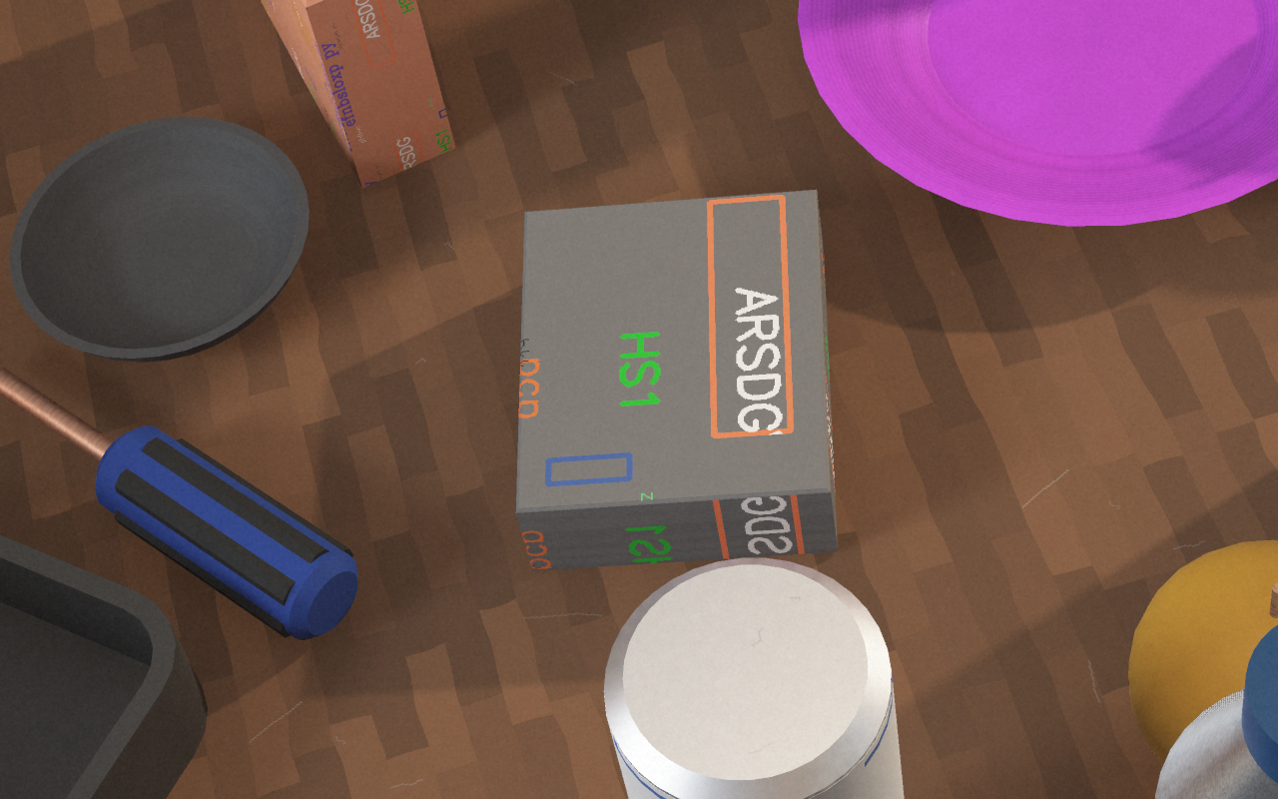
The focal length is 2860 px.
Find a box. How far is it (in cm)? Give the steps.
Location: (675, 383)
Edge pixels: (519, 390), (829, 370)
Size in the image = sqrt((829 - 519)**2 + (390 - 370)**2) = 311 px
True size ~ 7.5 cm
Distance = focal length * true size / size in the image = 2860 * 7.5 / 311 = 69.0 cm
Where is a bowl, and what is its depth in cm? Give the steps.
Location: (160, 239)
Edge pixels: (16, 292), (304, 188)
Size in the image = sqrt((304 - 16)**2 + (292 - 188)**2) = 306 px
True size ~ 7.9 cm
Distance = focal length * true size / size in the image = 2860 * 7.9 / 306 = 73.8 cm
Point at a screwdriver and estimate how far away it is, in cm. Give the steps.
Location: (210, 520)
Edge pixels: (141, 538), (199, 450)
Size in the image = sqrt((199 - 141)**2 + (538 - 450)**2) = 105 px
True size ~ 2.6 cm
Distance = focal length * true size / size in the image = 2860 * 2.6 / 105 = 70.8 cm
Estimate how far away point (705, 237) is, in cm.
71.6
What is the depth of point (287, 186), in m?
0.755
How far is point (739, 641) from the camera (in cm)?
52.6
